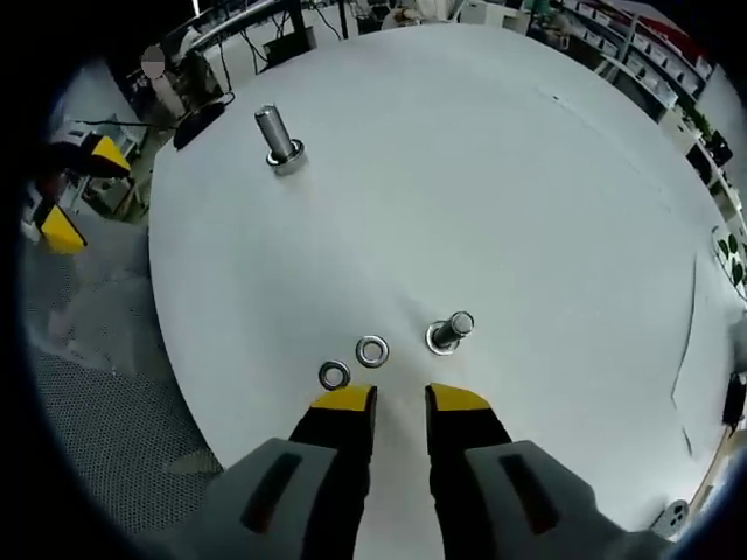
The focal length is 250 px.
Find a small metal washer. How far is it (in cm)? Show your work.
Position in the image: (369, 341)
Endpoints: (372, 335), (372, 368)
Apparent span = 368 - 335 = 33 px
Real span ~ 2.0 cm
Distance from the camera = focal length * real span / apparent span = 250 * 2.0 / 33 = 15.2 cm
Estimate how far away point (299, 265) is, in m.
0.166
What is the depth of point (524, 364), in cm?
13.4
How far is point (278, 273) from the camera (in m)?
0.165
